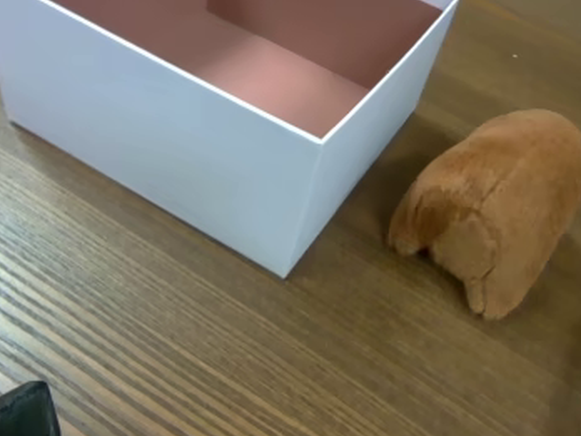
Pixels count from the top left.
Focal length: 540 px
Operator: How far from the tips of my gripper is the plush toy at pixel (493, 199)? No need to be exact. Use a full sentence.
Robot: The separation between the fingertips and the plush toy at pixel (493, 199) measures 18 cm.
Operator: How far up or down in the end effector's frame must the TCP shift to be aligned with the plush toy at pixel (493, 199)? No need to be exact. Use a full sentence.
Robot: The TCP, moving up or down in the gripper frame to center on the plush toy at pixel (493, 199), needs to go 3 cm down.
